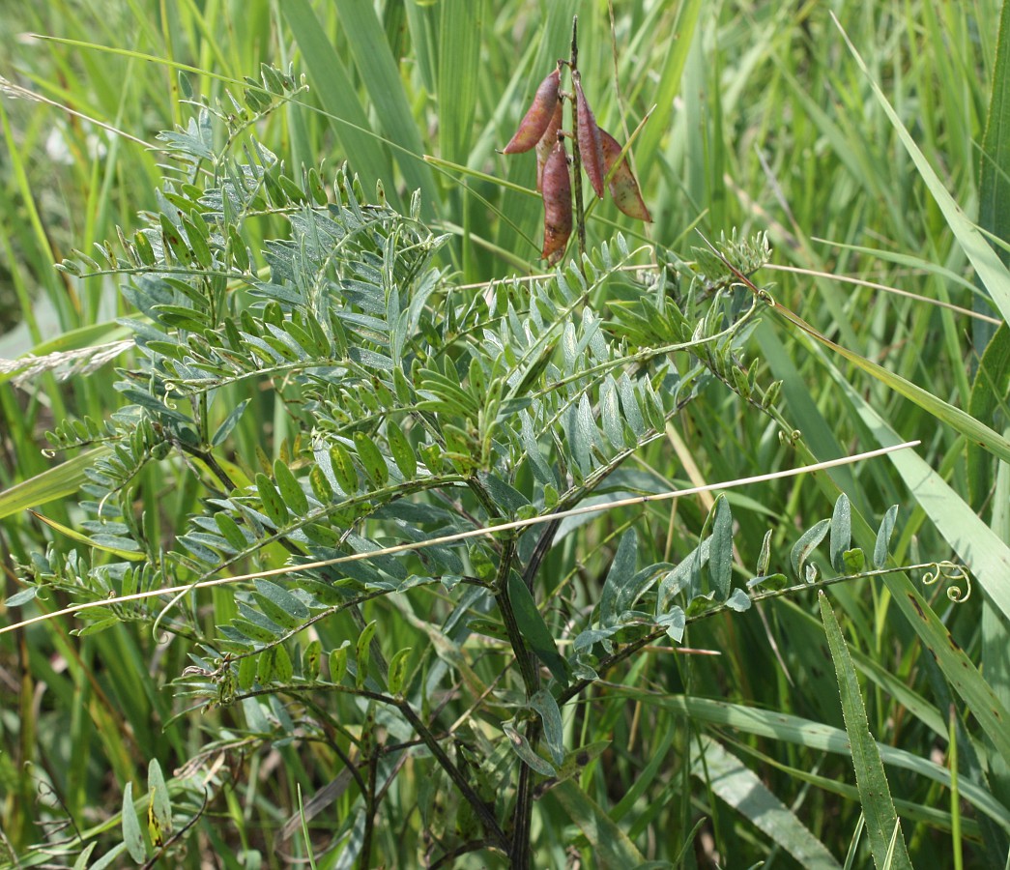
Which is farther from the spot the photo was taken from, the spot at pixel column 359, row 131 or the seed pod at column 557, row 204? Answer: The spot at pixel column 359, row 131.
The spot at pixel column 256, row 646 is how far from the camera? Round it. Answer: 12 in.
What's the camera's distance to the spot at pixel column 583, row 459? Round it. Answer: 12 in.
how far away is the spot at pixel column 372, row 230 from the camera in this shot
Round it. Answer: 13 in.
distance the seed pod at column 557, row 204 and the spot at pixel column 359, row 131
Round it. Answer: 4 in.
Can you measure the spot at pixel column 583, row 459 to the spot at pixel column 256, row 646? Round it. Answer: 3 in.
